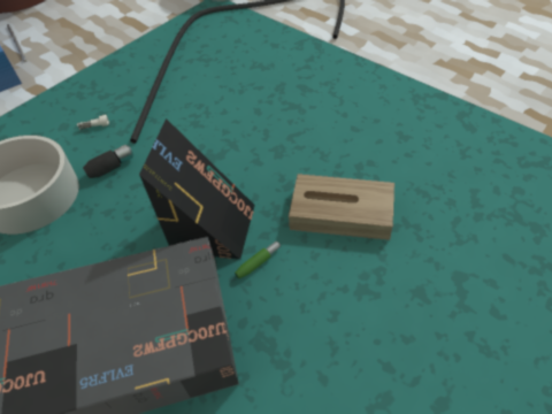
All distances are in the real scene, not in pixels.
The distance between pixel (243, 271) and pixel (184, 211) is 2 inches.
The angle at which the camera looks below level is 51°.
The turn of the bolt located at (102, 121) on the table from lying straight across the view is 17°.
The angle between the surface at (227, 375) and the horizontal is 90°.
